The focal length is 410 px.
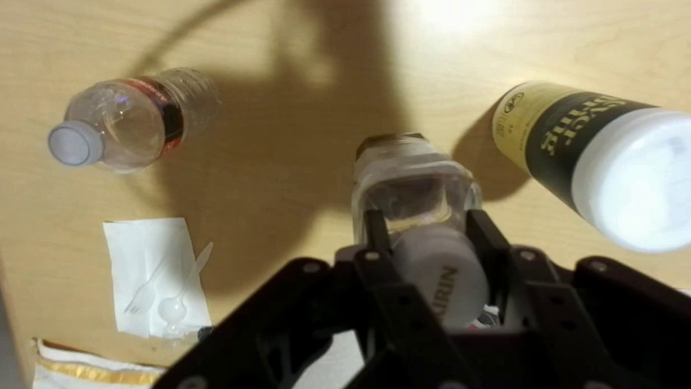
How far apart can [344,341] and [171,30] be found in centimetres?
42.1

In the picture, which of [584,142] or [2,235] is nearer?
[584,142]

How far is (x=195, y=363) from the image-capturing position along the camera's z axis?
0.09 m

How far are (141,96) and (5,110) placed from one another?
0.27 meters

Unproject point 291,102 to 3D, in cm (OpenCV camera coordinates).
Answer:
(-5.6, -9.7, 43.5)

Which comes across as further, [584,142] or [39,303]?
[39,303]

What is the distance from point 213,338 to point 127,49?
419 millimetres

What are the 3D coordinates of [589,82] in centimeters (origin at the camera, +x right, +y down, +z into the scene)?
(24.8, -11.3, 41.8)

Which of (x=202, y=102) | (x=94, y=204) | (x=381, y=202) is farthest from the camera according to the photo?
(x=94, y=204)

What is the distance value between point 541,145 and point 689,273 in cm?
34.9

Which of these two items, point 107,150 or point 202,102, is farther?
point 202,102

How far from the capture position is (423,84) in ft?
1.39

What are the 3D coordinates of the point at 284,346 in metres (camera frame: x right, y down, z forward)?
(-0.015, 0.039, 0.105)

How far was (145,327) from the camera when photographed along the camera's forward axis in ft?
1.76

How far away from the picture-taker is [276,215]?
482mm

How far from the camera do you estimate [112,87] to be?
28.0 centimetres

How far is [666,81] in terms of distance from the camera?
1.361 feet

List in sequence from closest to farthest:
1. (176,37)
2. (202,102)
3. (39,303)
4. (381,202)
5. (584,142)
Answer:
1. (381,202)
2. (584,142)
3. (202,102)
4. (176,37)
5. (39,303)

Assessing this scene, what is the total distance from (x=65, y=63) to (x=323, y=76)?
262 millimetres

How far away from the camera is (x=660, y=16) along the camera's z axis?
0.39 metres

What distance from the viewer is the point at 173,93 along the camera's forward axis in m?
0.33

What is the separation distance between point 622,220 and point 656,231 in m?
0.02

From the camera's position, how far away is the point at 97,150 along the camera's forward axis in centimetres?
25.6
